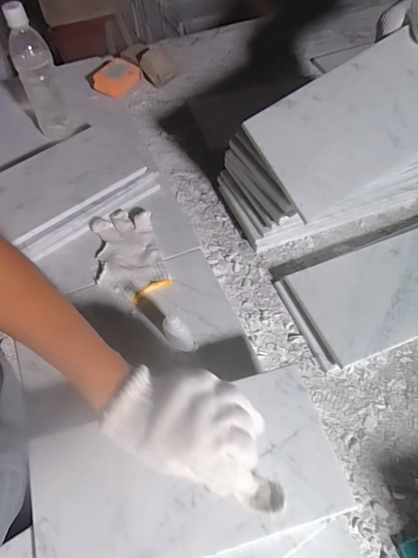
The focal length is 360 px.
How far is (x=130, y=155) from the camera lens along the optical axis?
67.8 centimetres

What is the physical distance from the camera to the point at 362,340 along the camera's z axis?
0.49 meters

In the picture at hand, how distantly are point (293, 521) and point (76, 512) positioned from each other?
0.21 m

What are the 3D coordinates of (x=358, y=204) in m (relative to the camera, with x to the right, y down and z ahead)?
(0.243, -0.117, 0.627)

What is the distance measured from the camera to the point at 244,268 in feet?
1.93

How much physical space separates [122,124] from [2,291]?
1.898 feet

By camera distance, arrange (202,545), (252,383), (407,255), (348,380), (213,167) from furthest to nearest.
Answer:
(213,167) > (407,255) > (348,380) > (252,383) > (202,545)

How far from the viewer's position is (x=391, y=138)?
20.50 inches

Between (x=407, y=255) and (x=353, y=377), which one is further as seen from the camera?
(x=407, y=255)

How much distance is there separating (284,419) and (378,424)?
160 millimetres

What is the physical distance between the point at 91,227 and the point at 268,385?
383 millimetres

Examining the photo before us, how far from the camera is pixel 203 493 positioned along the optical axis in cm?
34.2

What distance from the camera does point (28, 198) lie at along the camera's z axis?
0.61m

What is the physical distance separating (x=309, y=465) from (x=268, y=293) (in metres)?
0.26

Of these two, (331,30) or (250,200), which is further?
(331,30)

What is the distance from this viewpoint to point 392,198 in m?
0.65

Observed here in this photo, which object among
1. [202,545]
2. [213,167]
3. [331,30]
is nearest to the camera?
[202,545]

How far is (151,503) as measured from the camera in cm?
33.6

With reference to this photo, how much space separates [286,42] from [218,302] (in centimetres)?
78.1

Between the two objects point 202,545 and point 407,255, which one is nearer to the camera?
point 202,545

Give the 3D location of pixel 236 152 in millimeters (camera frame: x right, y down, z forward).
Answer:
(40, -186, 574)

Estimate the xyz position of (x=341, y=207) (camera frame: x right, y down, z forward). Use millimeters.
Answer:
(210, -110, 612)

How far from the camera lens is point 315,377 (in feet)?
1.61
